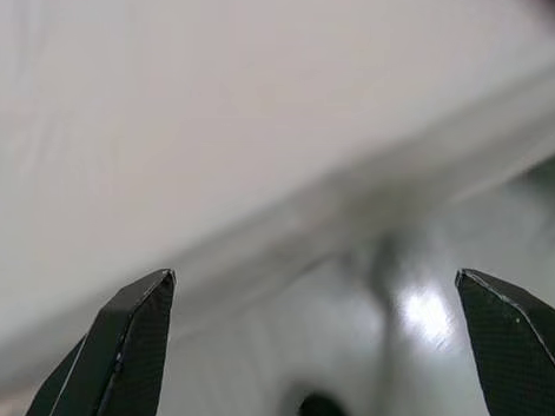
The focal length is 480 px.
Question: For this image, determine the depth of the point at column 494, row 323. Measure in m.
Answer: 0.094 m

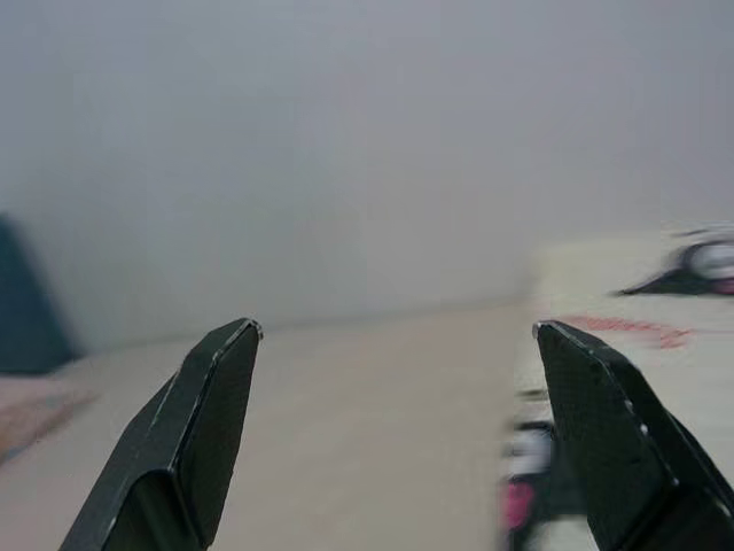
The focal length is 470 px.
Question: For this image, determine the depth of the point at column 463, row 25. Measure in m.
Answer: 0.789 m

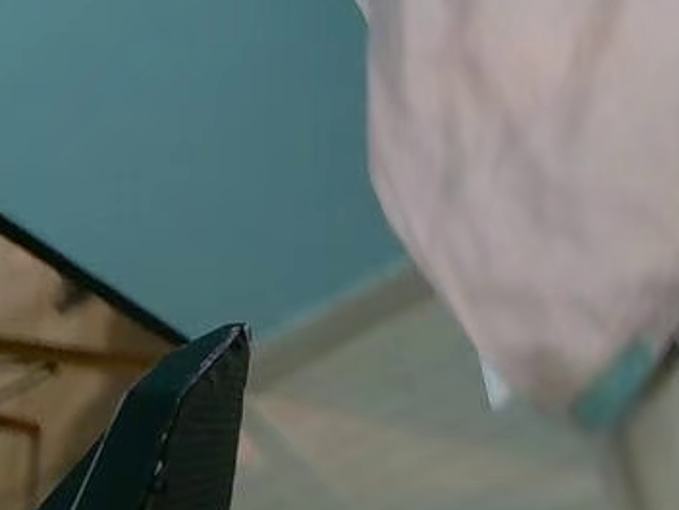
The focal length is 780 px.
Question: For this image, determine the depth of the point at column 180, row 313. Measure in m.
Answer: 1.053 m

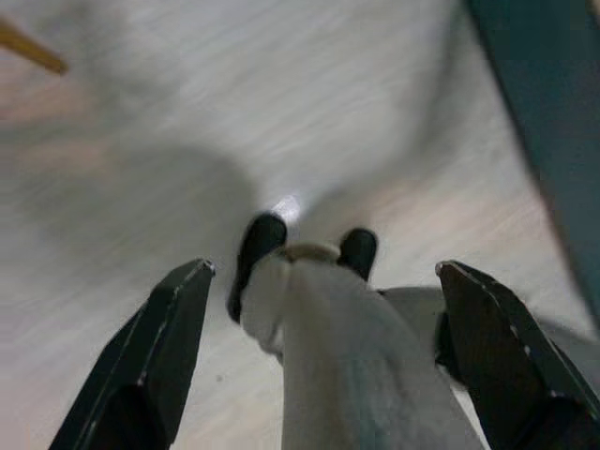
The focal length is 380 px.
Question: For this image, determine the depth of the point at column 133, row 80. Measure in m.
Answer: 0.556 m

